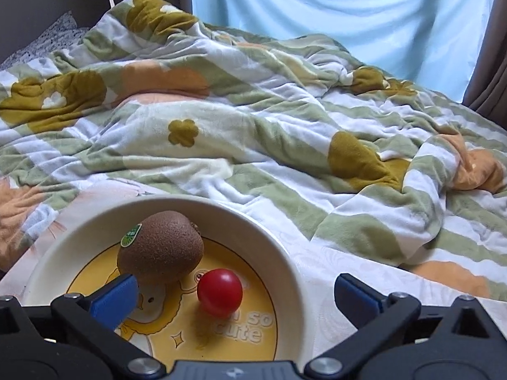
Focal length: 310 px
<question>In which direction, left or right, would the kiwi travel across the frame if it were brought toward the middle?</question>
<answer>right</answer>
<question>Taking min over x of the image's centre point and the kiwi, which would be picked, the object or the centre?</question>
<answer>the object</answer>
